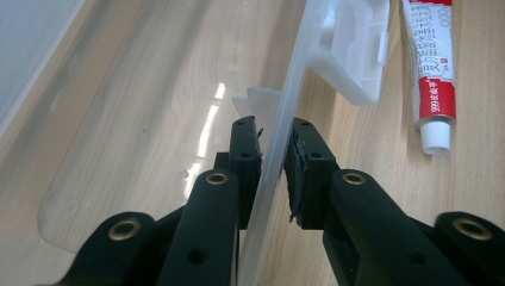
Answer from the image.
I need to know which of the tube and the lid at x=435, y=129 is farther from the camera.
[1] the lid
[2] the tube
2
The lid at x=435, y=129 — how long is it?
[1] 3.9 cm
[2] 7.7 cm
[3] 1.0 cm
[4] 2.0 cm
4
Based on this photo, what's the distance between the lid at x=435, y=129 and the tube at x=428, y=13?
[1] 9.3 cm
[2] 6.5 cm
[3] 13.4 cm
1
